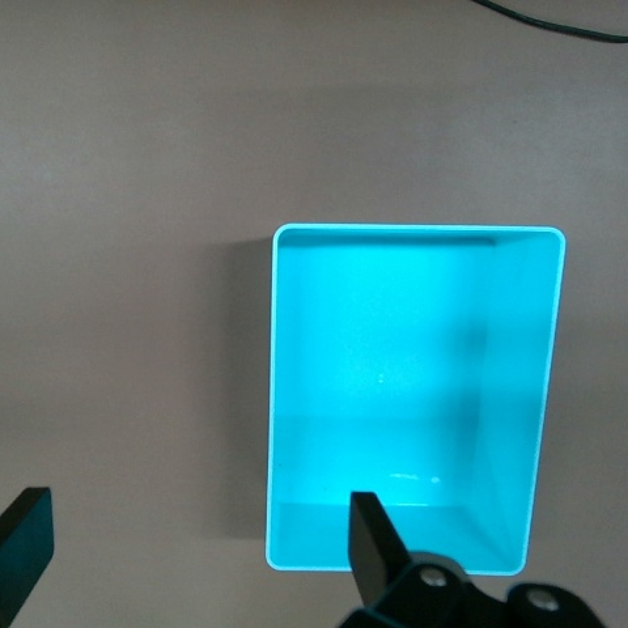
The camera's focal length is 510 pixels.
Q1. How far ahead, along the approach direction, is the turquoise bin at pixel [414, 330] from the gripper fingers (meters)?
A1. The turquoise bin at pixel [414, 330]: 0.364 m.

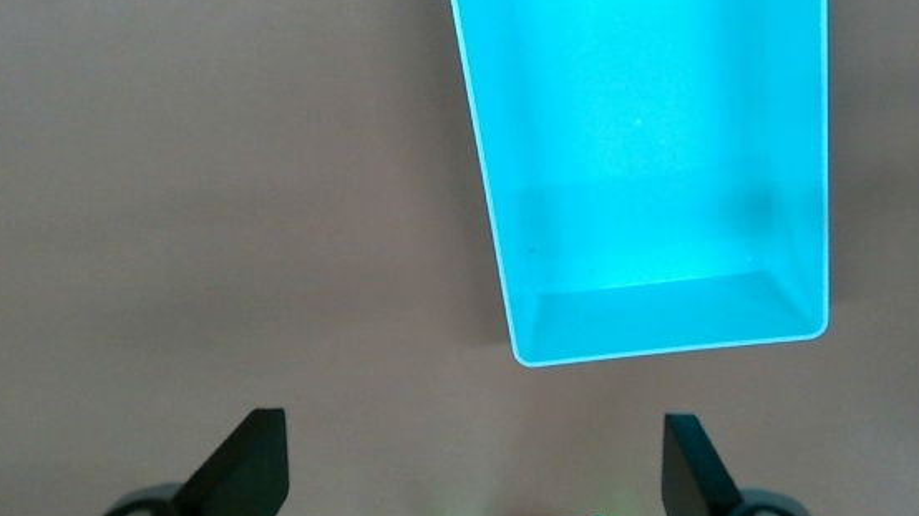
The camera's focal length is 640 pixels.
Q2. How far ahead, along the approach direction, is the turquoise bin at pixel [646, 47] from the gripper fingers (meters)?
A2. The turquoise bin at pixel [646, 47]: 0.372 m.

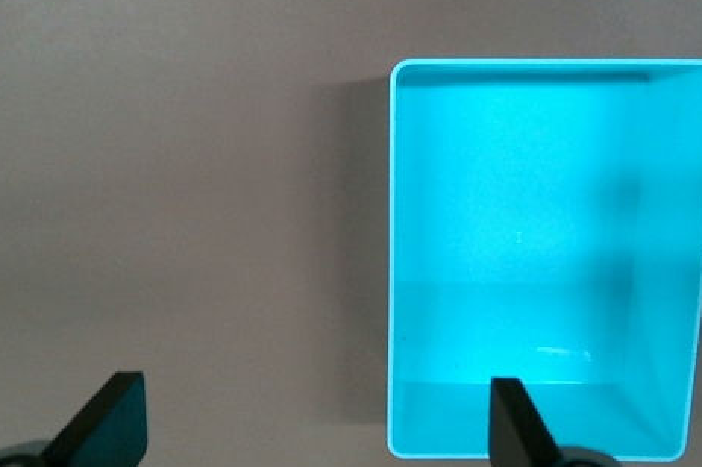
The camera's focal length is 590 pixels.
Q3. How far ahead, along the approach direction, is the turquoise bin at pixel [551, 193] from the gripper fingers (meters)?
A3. The turquoise bin at pixel [551, 193]: 0.368 m.

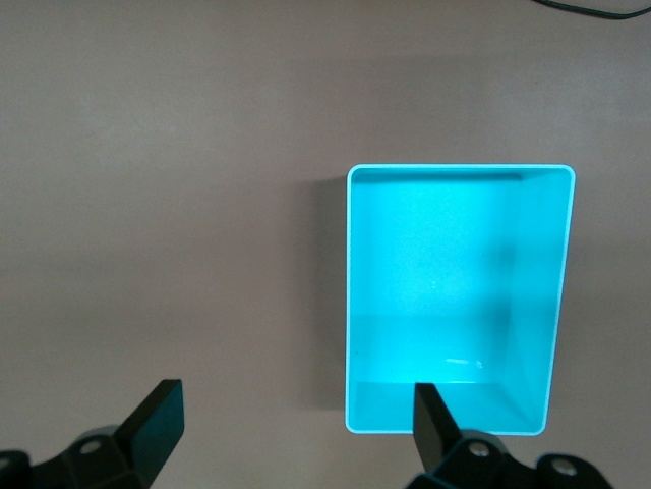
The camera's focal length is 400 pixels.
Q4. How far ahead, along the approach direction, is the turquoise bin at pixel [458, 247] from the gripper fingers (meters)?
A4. The turquoise bin at pixel [458, 247]: 0.366 m.

